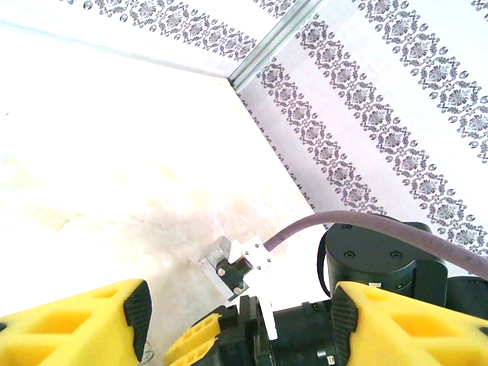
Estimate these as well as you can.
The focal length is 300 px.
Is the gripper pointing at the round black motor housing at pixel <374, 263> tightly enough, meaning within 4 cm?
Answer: no
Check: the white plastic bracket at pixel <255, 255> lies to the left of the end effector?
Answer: no
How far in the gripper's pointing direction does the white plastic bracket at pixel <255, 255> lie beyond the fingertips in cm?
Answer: 10.1 cm
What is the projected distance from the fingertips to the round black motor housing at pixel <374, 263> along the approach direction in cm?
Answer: 7.5 cm
